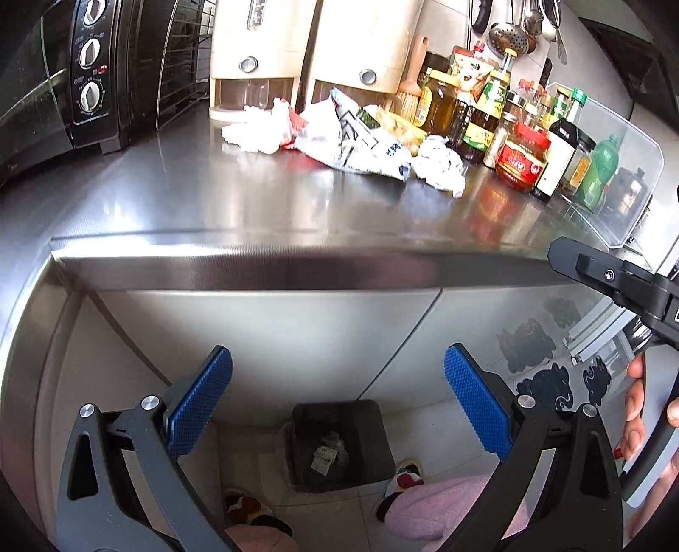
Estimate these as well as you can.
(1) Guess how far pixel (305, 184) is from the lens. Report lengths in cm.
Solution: 20.9 centimetres
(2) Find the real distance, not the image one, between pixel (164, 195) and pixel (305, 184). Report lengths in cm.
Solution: 12.0 centimetres
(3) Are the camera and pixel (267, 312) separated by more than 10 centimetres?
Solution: Yes
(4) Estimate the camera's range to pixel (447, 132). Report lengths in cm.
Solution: 41.4 centimetres
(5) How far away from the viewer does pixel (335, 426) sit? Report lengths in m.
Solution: 0.615 metres
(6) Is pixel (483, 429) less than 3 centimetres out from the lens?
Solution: No
